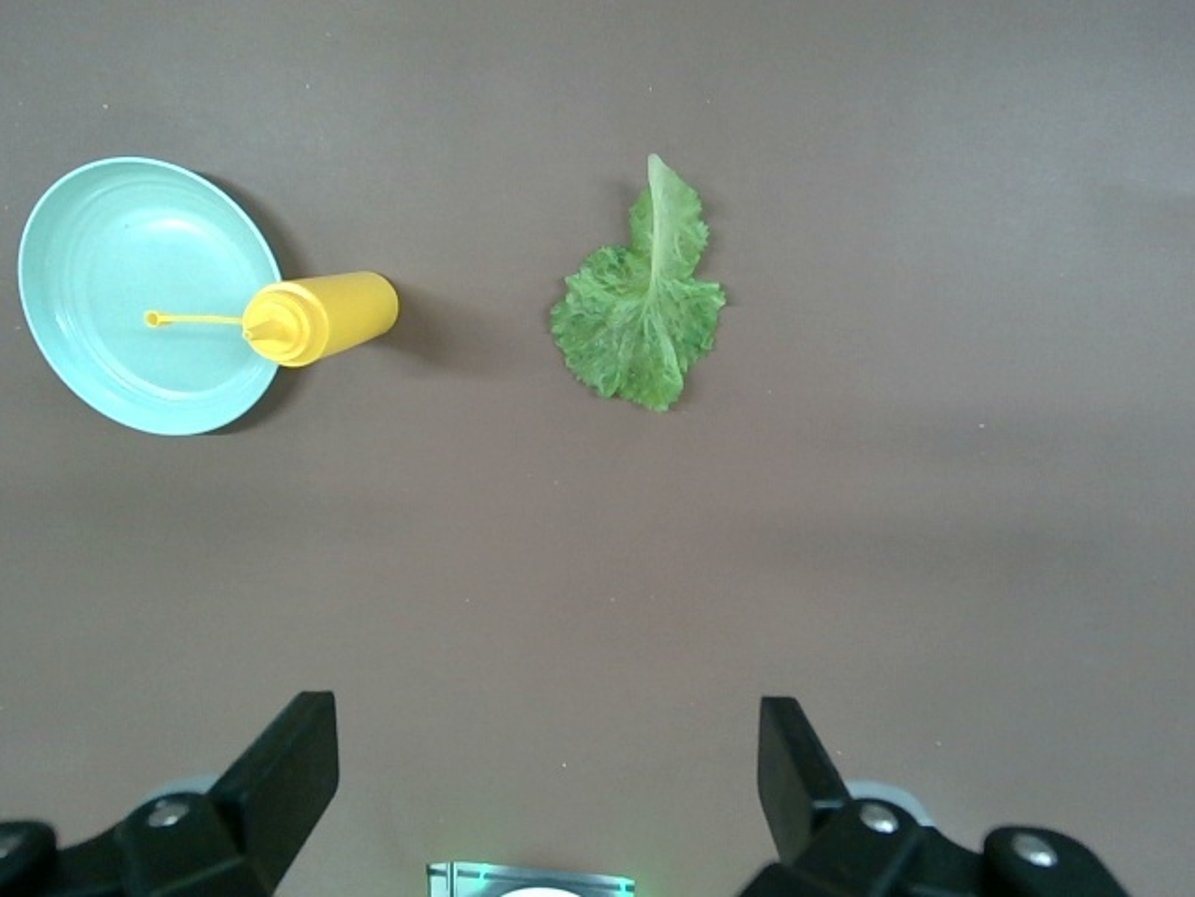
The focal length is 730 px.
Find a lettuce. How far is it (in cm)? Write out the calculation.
Pixel: (639, 309)
Edges: (588, 387), (703, 221)
Apparent size = √((703 - 588)² + (387 - 221)²) = 202 px
Real size ≈ 14.4 cm
Depth = focal length × real size / apparent size = 730 × 14.4 / 202 = 52.0 cm
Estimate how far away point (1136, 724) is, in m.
0.604
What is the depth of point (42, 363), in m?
0.566
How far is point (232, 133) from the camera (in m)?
0.510
